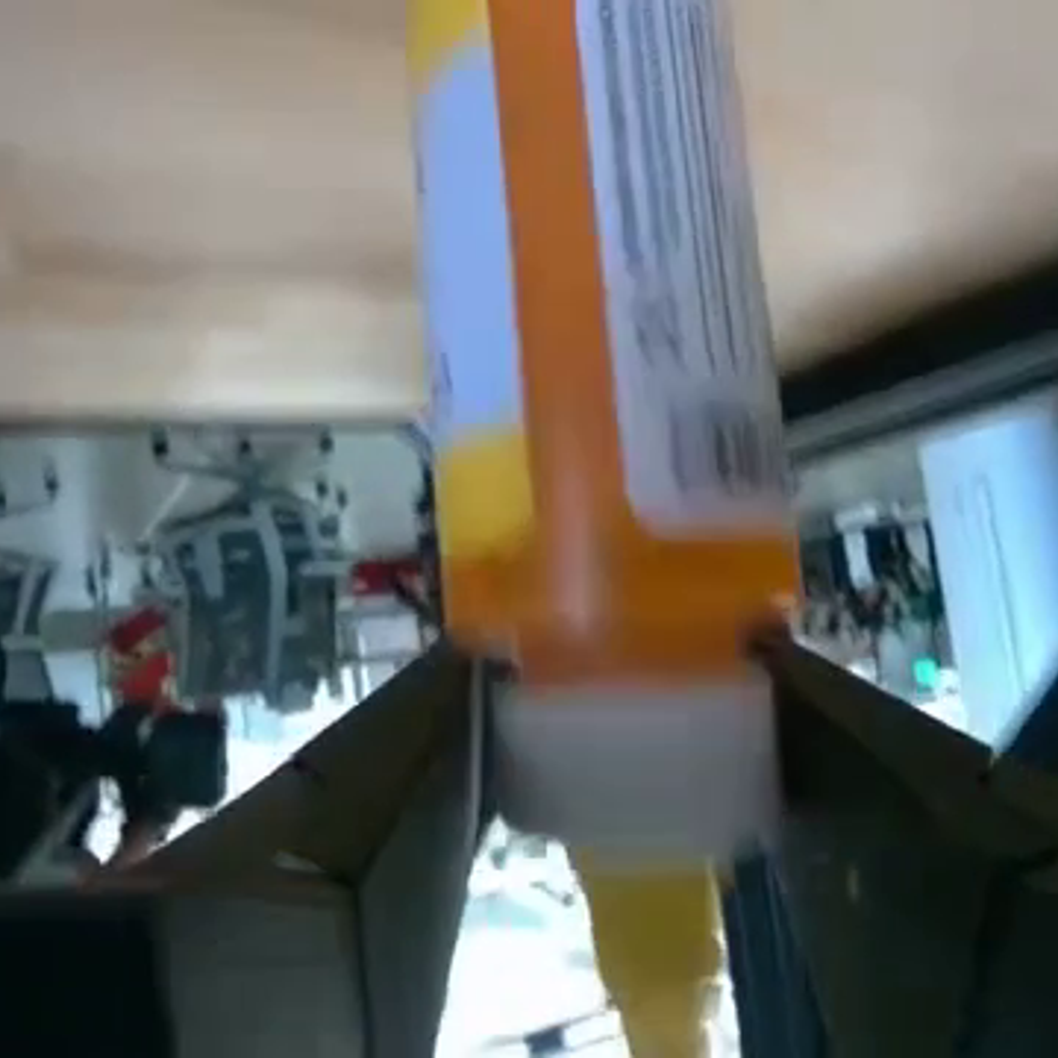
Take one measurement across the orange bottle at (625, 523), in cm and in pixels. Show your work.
Real size ≈ 3.6 cm
Endpoints: (443, 537), (792, 511)
Apparent size = √((792 - 443)² + (537 - 511)²) = 350 px
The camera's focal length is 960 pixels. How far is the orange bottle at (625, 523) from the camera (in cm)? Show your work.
Depth = focal length × real size / apparent size = 960 × 3.6 / 350 = 9.9 cm
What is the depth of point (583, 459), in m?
0.091
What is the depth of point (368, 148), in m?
0.150
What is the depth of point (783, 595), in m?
0.096
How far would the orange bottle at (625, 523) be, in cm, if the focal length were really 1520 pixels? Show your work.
Depth = focal length × real size / apparent size = 1520 × 3.6 / 350 = 15.6 cm
